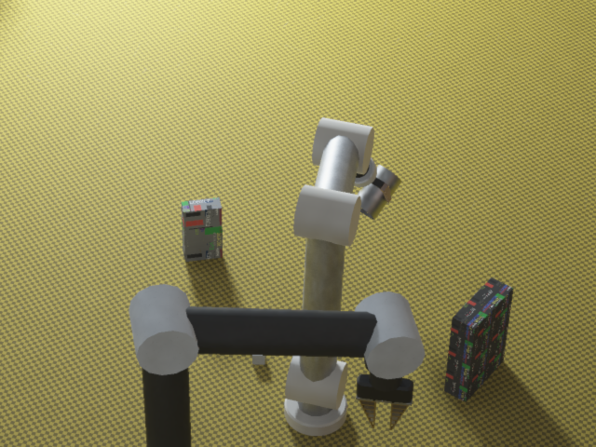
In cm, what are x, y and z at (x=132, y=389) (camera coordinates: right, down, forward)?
(-36.4, 36.6, 377.8)

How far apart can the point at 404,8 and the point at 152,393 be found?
2.198m

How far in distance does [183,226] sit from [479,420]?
83.6 cm

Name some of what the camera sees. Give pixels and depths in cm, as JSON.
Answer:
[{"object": "mug", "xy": [375, 195], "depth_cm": 392.3}]

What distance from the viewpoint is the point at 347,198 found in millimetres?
3367

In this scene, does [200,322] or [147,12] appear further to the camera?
[147,12]

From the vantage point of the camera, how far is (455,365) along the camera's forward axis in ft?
12.204

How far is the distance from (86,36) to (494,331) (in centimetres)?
164.3

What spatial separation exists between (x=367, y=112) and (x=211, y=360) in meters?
0.994

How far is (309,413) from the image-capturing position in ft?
12.072

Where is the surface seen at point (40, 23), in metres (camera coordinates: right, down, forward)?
(-0.724, -0.562, 4.818)

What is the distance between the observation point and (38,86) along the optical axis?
15.095 ft

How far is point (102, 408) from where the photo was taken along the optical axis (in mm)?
3736

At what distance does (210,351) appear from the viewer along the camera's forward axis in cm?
293.4

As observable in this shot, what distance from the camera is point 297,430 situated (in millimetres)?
3689

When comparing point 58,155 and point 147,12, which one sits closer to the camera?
point 58,155

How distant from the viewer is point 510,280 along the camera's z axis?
4064 mm

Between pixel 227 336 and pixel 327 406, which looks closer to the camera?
pixel 227 336
